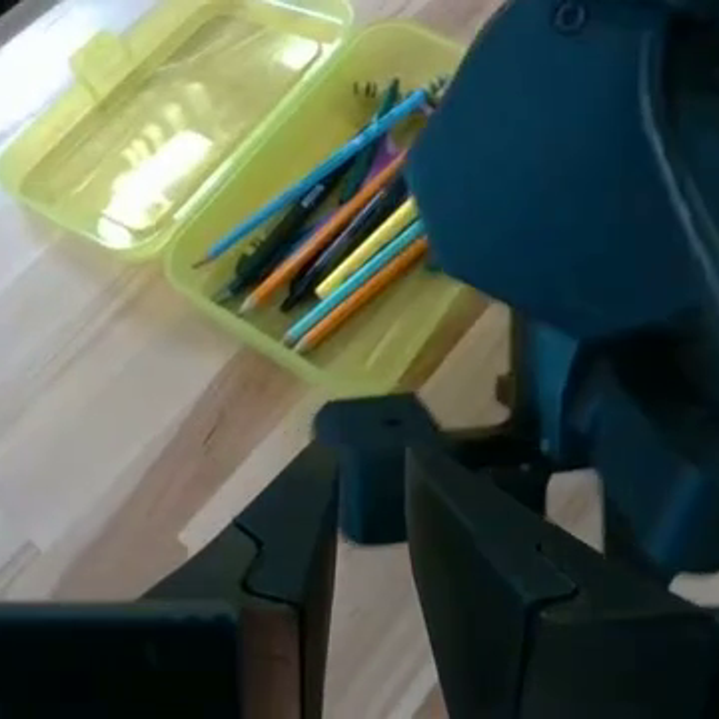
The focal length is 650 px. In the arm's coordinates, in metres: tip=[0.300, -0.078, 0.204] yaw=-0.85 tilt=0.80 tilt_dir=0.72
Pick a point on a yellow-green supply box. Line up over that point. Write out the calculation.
Yellow-green supply box: pixel (366, 346)
Spot straight below the gripper: (346, 601)
Gap right in the picture ≈ 0.012 m
Gap up in the picture ≈ 0.128 m
Picture right, in the arm's axes = (cos(yaw), sin(yaw)) = (cos(-0.85), sin(-0.85)) = (0.660, -0.751)
Picture up, in the arm's axes = (-sin(yaw), cos(yaw)) = (0.751, 0.660)
Move = gap right × picture right + gap up × picture up = 0.012 × (0.660, -0.751) + 0.128 × (0.751, 0.660) = (0.104, 0.075) m
Target = tip + move = (0.300, -0.078) + (0.104, 0.075) = (0.404, -0.003) m
Distance to move = √(0.104² + 0.075²) = 0.128 m
Already lined up (within 0.02 m)? 0.128 ≥ 0.02, so no
